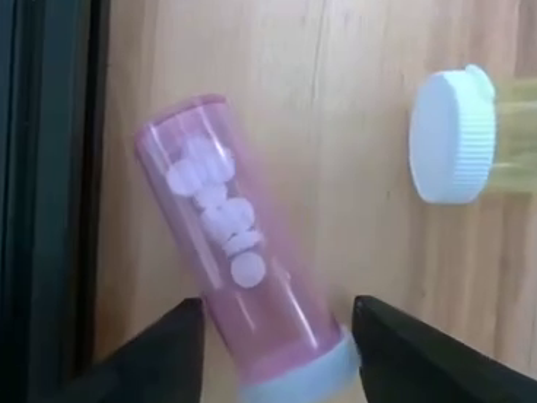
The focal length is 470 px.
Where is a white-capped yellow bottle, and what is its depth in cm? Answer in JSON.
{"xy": [517, 135], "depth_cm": 10.8}
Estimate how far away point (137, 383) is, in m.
0.067
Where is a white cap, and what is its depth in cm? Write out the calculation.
Pixel: (453, 129)
Edge pixels: (452, 70), (452, 203)
Span in the image = 203 - 70 = 133 px
Real span ≈ 2.6 cm
Distance = focal length · real span / span in the image = 470 · 2.6 / 133 = 9.2 cm
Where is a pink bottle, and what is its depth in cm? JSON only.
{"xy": [291, 346], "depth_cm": 9.6}
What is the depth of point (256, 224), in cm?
9.8
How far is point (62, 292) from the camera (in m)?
0.101
